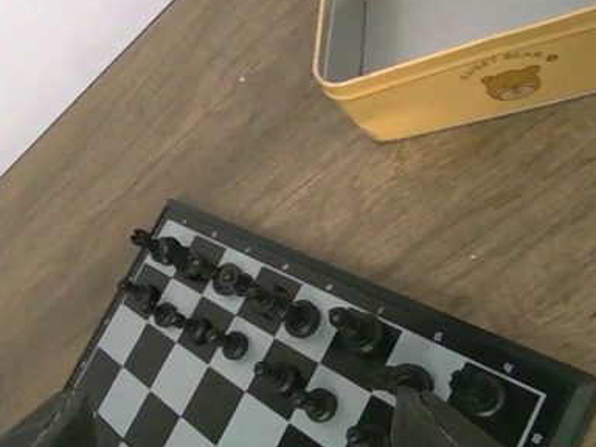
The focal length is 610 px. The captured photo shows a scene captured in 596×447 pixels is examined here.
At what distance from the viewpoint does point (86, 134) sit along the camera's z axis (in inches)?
21.63

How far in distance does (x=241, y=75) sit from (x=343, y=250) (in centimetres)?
18.7

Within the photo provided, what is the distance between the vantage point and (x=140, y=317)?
381 millimetres

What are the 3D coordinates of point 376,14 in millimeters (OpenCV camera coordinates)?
(51, -138, 403)

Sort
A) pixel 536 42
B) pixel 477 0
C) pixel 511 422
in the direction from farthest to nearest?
1. pixel 477 0
2. pixel 536 42
3. pixel 511 422

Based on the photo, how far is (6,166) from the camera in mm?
644

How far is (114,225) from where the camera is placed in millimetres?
464

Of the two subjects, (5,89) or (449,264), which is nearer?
(449,264)

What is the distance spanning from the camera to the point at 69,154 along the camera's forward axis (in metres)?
0.551

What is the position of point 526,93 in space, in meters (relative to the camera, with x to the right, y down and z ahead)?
(0.110, -0.063, 0.305)

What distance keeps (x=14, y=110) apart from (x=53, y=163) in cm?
9.7

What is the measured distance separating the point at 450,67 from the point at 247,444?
0.207 m

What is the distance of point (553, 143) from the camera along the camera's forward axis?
0.302 meters

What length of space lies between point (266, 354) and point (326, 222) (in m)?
0.085

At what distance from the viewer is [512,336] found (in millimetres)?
274

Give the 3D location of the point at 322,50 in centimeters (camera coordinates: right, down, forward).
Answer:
(1.3, -9.6, 33.7)

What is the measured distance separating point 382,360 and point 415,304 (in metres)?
0.030

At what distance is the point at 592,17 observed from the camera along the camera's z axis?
25.6 cm

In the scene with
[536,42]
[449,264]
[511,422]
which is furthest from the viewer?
[449,264]

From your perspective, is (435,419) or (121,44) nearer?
(435,419)

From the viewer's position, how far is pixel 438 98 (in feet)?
1.031

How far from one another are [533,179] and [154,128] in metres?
0.304

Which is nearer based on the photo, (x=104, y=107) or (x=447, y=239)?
(x=447, y=239)
